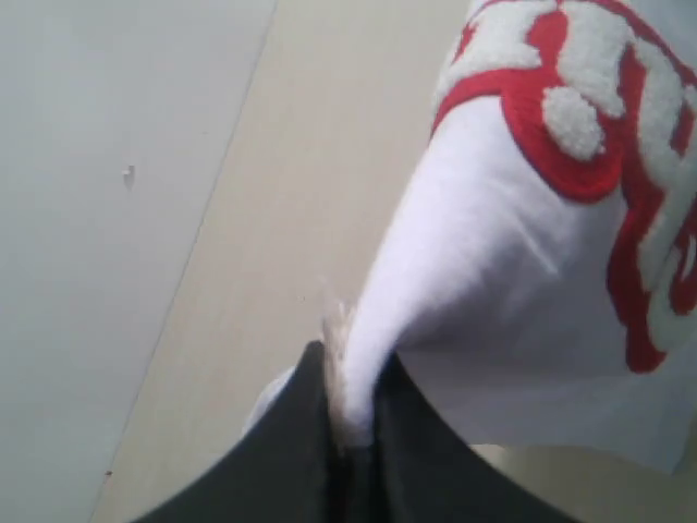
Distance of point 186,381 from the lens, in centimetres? 68.2 cm
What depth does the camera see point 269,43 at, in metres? 0.757 m
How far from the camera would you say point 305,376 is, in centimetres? 9.7 cm
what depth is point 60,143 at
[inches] 22.6 in
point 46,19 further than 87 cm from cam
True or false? false
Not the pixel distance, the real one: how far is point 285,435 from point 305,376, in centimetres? 1.9 cm
